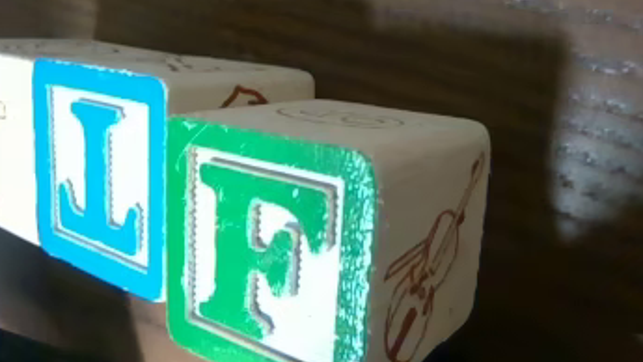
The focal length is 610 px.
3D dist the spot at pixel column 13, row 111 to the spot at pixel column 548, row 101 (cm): 7.7
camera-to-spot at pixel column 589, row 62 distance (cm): 7.2
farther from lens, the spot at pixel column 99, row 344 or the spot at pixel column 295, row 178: spot at pixel column 99, row 344
